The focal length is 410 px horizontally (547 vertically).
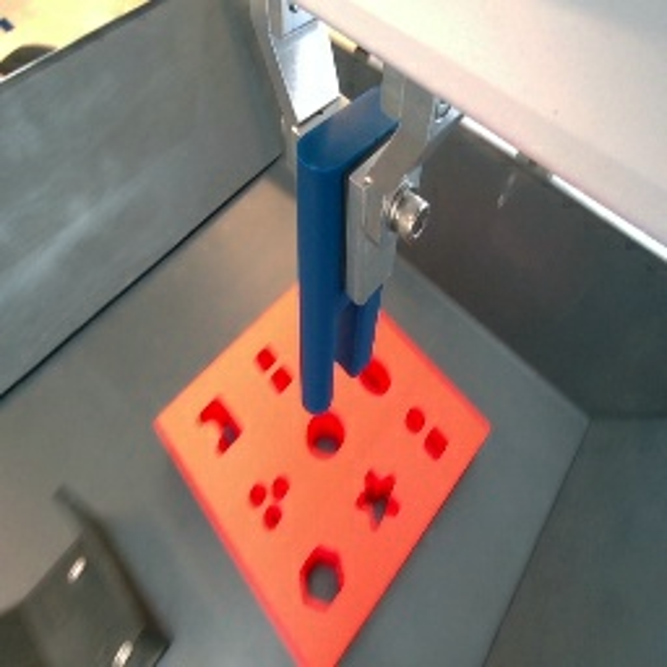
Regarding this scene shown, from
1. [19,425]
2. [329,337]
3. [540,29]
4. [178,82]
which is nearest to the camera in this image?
[540,29]

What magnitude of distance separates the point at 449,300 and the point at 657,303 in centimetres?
20.8

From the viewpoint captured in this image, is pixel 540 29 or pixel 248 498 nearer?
pixel 540 29

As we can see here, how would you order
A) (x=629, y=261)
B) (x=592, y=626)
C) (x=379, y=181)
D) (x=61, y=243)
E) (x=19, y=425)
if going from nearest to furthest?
(x=379, y=181), (x=592, y=626), (x=629, y=261), (x=19, y=425), (x=61, y=243)

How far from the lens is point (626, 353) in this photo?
0.401 meters

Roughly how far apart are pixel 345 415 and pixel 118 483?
239 millimetres

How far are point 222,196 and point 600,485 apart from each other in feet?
1.709

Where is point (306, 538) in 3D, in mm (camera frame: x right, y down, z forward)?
(-17, 131, 347)

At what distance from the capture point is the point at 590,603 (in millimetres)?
329

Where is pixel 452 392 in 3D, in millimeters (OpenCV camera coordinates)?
(126, 44, 407)

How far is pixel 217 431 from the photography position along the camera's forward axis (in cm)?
38.6

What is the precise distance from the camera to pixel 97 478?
0.415m

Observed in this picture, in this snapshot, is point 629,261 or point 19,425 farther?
point 19,425

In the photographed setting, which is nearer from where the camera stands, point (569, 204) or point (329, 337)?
point (329, 337)

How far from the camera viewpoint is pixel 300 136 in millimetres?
121

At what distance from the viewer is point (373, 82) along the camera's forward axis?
0.468 meters

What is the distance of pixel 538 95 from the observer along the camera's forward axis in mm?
66

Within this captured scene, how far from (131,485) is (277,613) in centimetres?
19.0

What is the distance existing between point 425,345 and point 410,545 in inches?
7.68

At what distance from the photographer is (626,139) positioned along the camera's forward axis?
0.060 meters

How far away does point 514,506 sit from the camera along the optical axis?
0.409 meters

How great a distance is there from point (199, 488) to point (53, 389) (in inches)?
8.82

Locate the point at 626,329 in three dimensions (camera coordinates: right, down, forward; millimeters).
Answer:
(294, -3, 394)
